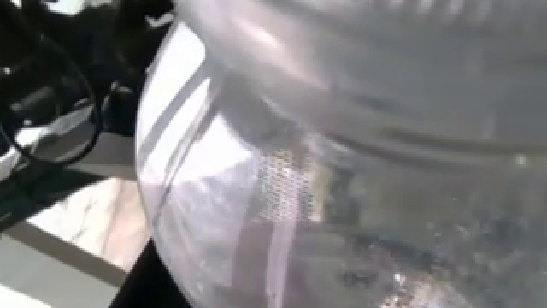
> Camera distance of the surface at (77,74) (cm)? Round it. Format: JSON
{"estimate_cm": 52}
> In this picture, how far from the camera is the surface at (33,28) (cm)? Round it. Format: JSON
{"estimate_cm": 52}
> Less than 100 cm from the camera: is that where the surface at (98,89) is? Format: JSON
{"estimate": true}
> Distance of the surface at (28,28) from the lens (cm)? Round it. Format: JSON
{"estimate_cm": 52}
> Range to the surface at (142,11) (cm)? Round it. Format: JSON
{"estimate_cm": 53}
